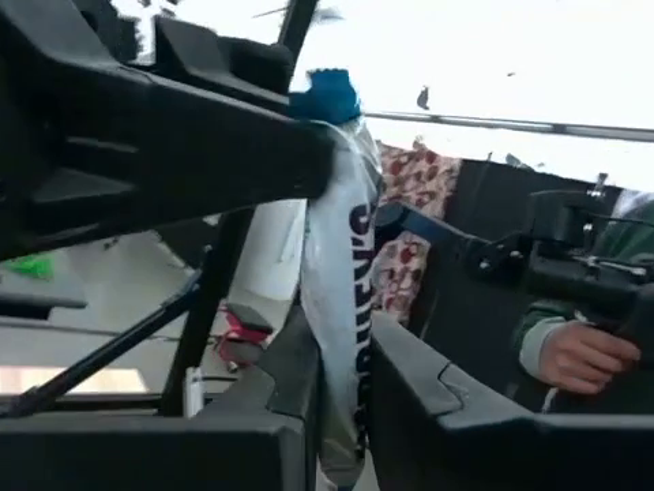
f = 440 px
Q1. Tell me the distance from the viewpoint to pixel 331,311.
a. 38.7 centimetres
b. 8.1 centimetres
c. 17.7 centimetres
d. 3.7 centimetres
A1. b. 8.1 centimetres

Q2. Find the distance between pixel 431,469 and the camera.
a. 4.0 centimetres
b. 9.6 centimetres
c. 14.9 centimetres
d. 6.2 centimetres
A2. d. 6.2 centimetres

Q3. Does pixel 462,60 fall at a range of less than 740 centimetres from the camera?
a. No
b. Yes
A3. b. Yes

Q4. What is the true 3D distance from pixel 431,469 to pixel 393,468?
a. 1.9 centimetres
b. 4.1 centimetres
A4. a. 1.9 centimetres

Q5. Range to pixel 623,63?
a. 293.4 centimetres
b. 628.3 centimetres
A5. a. 293.4 centimetres

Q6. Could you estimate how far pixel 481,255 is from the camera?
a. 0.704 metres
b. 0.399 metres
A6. b. 0.399 metres

